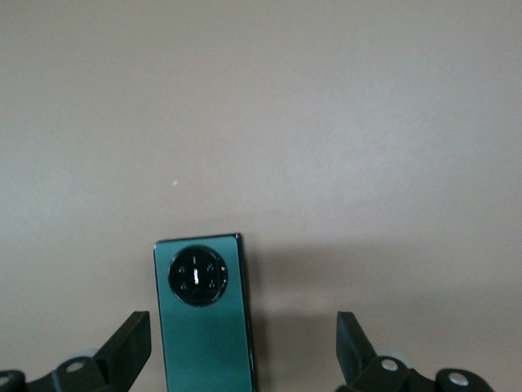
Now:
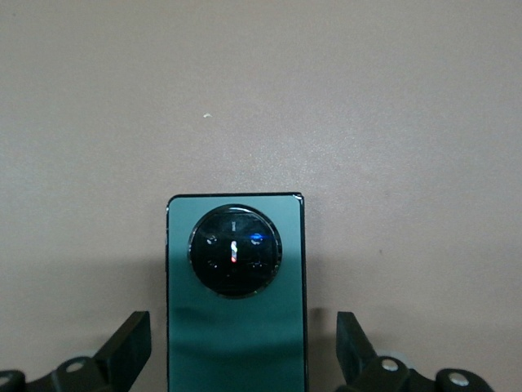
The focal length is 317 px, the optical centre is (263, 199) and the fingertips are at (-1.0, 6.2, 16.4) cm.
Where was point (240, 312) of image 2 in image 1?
[204, 316]
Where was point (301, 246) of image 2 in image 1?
[240, 270]
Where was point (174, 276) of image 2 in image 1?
[162, 294]
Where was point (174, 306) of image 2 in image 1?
[164, 313]
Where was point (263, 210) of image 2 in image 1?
[213, 247]
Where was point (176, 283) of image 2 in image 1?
[163, 298]
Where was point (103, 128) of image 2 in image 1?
[107, 197]
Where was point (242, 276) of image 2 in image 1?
[202, 292]
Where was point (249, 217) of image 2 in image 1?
[205, 253]
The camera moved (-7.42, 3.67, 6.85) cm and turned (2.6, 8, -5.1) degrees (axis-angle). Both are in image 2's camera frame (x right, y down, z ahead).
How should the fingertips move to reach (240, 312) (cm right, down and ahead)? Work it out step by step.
In image 1: (204, 316)
Lens distortion: small
Without the rotation = (204, 316) rotated by (-2.6, -8, 5.1) degrees = (144, 330)
Shift in x = 144 - 240 = -96 px
Pixels from centre = 144 - 263 = -119 px
Depth = (focal length * move right - pixels from centre * move ahead) / shift = (317 * (-7.42) - (-119) * 6.85) / (-96) = (-2352.14 - (-815.15)) / (-96) = -1536.99 / (-96) = 16.0 cm
Right of the camera = (x - centre x) * depth / focal length = (240 - 263) * 16.0 / 317 = -1.2 cm
Down from the camera = (y - centre y) * depth / focal length = (312 - 199) * 16.0 / 317 = 5.7 cm
Offset = (right, down, depth) - fingertips = (-1.2, 5.7, 16.0) - (-1.0, 6.2, 16.4) = (-0.2, -0.5, -0.4) cm
Between the fingers? yes
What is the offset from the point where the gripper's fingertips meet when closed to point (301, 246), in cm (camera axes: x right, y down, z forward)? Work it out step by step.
In image 1: (240, 270)
Lens distortion: small
Without the rotation = (240, 270) rotated by (-2.6, -8, 5.1) degrees = (187, 283)
Shift in x = 187 - 301 = -114 px
Pixels from centre = 187 - 263 = -76 px
Depth = (focal length * move right - pixels from centre * move ahead) / shift = (317 * (-7.42) - (-76) * 6.85) / (-114) = (-2352.14 - (-520.6)) / (-114) = -1831.54 / (-114) = 16.1 cm
Right of the camera = (x - centre x) * depth / focal length = (301 - 263) * 16.1 / 317 = 1.9 cm
Down from the camera = (y - centre y) * depth / focal length = (246 - 199) * 16.1 / 317 = 2.4 cm
Offset = (right, down, depth) - fingertips = (1.9, 2.4, 16.1) - (-1.0, 6.2, 16.4) = (2.9, -3.8, -0.3) cm
Between the fingers? no
